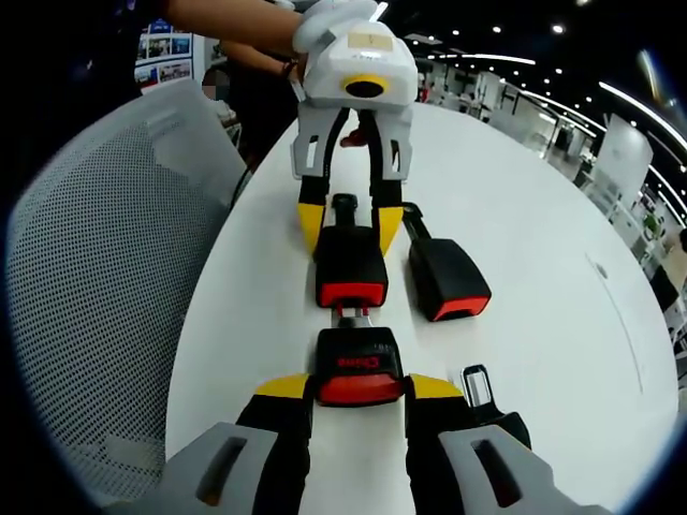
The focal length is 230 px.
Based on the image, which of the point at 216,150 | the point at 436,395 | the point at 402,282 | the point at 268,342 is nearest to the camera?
the point at 436,395

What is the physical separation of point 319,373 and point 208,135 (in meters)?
0.322

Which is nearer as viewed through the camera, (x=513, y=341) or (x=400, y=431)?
(x=400, y=431)

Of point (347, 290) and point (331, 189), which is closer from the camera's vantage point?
point (347, 290)

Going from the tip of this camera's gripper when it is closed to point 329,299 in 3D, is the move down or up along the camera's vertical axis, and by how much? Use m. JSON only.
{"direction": "up", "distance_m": 0.037}

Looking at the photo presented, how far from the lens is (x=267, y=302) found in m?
0.172

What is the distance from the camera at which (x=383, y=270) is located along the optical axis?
16.3cm

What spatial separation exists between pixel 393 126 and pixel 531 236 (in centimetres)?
27.0

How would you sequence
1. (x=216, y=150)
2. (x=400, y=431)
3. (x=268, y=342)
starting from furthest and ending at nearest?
(x=216, y=150) → (x=268, y=342) → (x=400, y=431)

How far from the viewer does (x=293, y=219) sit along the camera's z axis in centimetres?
24.2

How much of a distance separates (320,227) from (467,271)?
12.5 cm

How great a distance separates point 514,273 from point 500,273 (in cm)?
2.3

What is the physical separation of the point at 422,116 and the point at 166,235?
975 millimetres

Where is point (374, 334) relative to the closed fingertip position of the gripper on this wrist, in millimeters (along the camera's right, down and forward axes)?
(10, -21, 5)

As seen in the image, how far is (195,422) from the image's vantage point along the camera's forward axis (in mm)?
100

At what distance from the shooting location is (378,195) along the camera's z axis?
0.183 m

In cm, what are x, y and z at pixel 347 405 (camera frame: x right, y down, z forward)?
(-0.2, 8.0, 11.4)

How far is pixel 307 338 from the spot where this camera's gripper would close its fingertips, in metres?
0.046

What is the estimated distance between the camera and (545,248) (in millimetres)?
249

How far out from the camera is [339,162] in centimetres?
35.1

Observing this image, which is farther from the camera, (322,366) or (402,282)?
(402,282)

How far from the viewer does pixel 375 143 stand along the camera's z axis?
172mm

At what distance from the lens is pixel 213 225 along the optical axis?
0.242 m

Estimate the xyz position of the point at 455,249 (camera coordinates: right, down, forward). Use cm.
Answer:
(9.0, -1.4, 18.1)

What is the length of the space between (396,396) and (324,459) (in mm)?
61

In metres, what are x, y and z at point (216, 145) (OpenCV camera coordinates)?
(-0.190, -0.170, 0.248)

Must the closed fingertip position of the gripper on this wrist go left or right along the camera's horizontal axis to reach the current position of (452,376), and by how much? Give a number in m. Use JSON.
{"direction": "right", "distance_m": 0.069}
